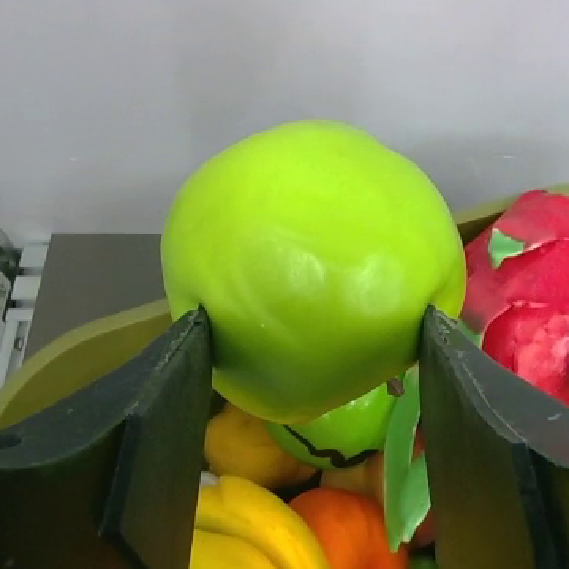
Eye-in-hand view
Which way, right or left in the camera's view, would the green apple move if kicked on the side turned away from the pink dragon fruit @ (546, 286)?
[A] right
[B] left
A
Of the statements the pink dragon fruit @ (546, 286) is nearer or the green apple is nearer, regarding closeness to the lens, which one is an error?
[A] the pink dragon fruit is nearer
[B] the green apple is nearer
A
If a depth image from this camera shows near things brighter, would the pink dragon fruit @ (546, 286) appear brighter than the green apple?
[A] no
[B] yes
A
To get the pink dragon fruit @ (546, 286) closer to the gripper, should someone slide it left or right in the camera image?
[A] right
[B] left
B
